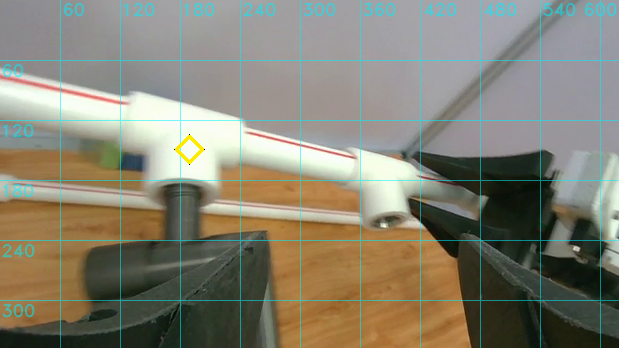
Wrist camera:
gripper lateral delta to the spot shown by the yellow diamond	Left 0.094 meters.
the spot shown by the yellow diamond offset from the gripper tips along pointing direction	0.070 meters.
